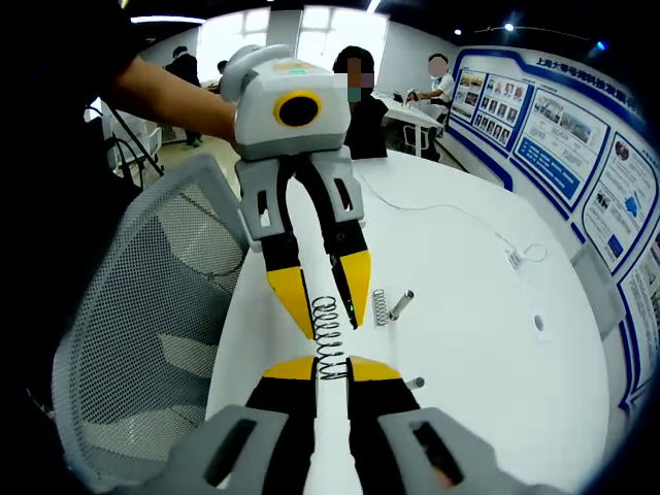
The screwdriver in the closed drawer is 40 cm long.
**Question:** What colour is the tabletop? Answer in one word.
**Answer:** White

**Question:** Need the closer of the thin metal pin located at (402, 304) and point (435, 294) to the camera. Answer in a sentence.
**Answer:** The thin metal pin located at (402, 304) is nearer.

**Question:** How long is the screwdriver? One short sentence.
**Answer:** The screwdriver is 40 cm long.

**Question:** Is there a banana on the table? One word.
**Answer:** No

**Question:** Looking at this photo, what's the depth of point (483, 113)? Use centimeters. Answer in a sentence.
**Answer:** It's 224.4 cm away.

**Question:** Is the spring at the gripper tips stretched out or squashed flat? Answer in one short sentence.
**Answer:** The spring is stretched out, with gaps between its coils.

